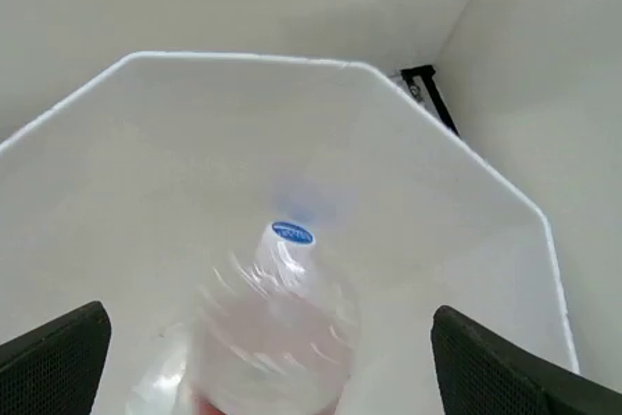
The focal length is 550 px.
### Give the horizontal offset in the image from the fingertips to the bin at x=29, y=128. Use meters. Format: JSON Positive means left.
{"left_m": 0.079}

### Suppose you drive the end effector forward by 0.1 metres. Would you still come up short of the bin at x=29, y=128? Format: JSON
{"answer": false}

